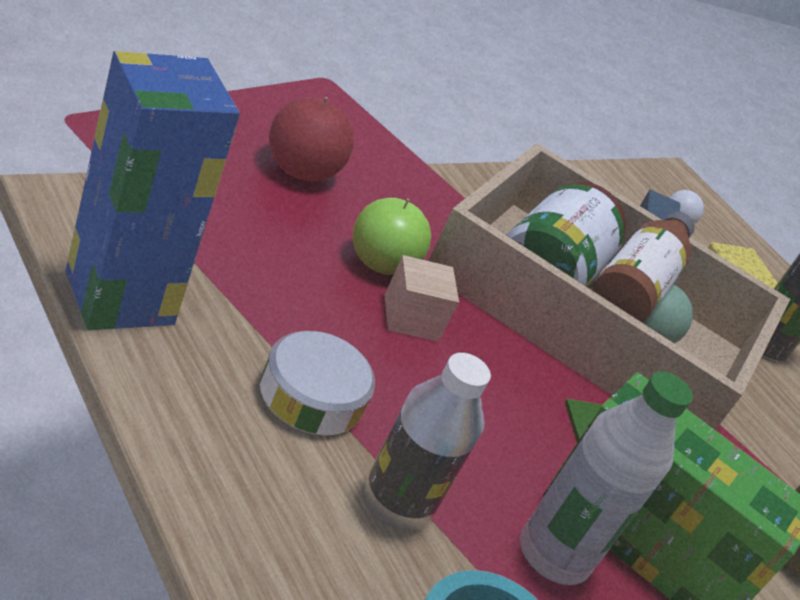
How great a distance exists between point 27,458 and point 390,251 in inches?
30.72

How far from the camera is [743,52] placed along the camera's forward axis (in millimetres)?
3804

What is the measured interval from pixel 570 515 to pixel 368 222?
338mm

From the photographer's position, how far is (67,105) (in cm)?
218.3

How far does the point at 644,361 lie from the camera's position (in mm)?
981

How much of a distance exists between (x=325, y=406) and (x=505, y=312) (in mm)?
266

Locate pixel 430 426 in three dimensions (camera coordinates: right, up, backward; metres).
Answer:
(0.020, -0.085, -0.745)

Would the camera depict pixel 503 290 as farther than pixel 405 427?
Yes

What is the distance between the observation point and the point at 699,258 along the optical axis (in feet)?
3.68

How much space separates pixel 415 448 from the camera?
2.482 ft

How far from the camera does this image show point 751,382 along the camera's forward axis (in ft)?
3.64

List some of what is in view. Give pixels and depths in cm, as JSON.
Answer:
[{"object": "box", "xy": [148, 188], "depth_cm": 77.2}, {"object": "jar", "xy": [574, 230], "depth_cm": 102.4}]

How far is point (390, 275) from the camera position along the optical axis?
103.1cm

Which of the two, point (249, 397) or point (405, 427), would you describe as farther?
point (249, 397)

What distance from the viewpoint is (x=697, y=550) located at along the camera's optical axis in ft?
2.67

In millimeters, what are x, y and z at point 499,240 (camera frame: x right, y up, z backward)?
(89, 53, -1002)

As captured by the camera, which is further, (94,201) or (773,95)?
(773,95)

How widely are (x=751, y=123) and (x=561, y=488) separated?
2.81 meters
